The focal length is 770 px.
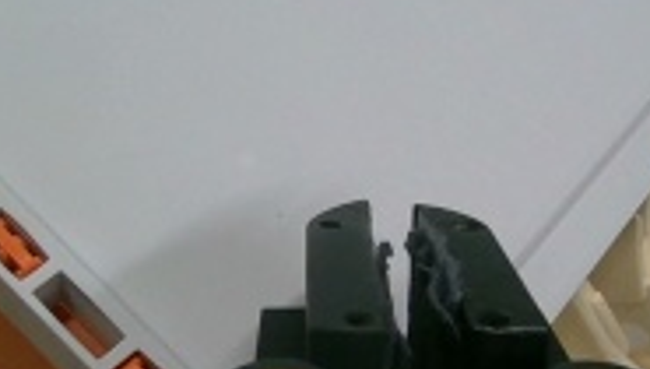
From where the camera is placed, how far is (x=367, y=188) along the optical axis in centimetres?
12.3

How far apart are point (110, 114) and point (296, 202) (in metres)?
0.031

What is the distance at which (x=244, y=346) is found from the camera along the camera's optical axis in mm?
104

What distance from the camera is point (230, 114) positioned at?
0.401 feet

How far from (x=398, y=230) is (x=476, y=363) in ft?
0.125

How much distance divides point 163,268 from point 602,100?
0.090 meters

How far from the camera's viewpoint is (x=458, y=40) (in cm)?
14.4

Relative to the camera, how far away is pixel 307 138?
12.4 cm

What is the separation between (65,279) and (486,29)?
9.1 centimetres

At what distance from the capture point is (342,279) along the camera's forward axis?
0.276 feet

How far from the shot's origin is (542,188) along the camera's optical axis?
133 millimetres

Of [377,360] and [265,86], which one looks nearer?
[377,360]

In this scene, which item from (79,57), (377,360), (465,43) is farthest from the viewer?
(465,43)

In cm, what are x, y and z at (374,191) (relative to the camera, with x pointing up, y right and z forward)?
(-0.1, 0.8, 12.3)

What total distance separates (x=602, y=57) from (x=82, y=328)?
0.111 meters

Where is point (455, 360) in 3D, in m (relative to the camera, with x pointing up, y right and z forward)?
(-0.018, 0.014, 0.079)

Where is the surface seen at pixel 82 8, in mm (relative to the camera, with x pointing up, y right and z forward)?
(28, -38, 124)

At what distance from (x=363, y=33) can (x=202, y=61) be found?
1.20 inches

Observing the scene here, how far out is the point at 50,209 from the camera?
10.6 cm

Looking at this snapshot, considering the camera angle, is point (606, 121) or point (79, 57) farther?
point (606, 121)

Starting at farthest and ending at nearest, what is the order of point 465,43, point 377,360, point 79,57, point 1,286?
1. point 465,43
2. point 79,57
3. point 1,286
4. point 377,360

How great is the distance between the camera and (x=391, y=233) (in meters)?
0.111

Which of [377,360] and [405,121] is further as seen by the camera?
[405,121]
